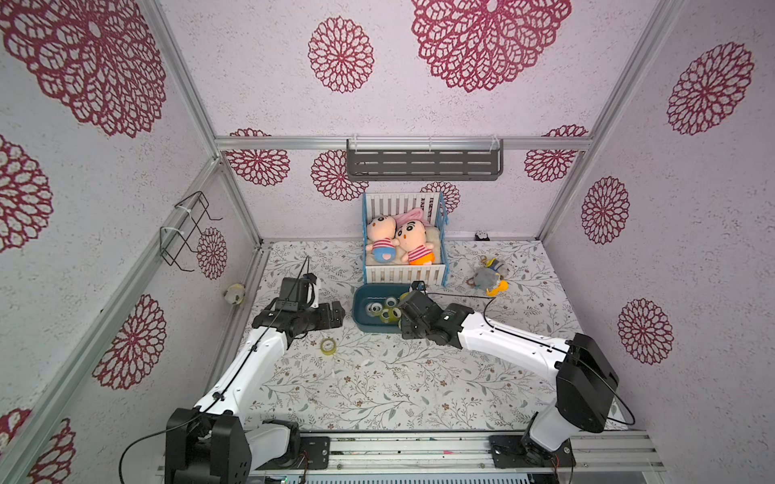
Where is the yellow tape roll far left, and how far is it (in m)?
(328, 346), 0.945 m
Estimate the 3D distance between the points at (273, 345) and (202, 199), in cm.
57.4
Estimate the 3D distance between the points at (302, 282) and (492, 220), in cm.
86.5
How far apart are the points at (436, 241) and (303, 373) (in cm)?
62.6
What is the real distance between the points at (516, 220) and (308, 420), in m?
1.04
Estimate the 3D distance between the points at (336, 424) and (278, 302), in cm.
38.9
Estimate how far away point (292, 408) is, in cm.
82.9
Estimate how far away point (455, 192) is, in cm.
113.4
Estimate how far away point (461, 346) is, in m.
0.59
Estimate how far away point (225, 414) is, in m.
0.42
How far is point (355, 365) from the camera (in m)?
0.91
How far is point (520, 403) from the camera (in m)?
0.84
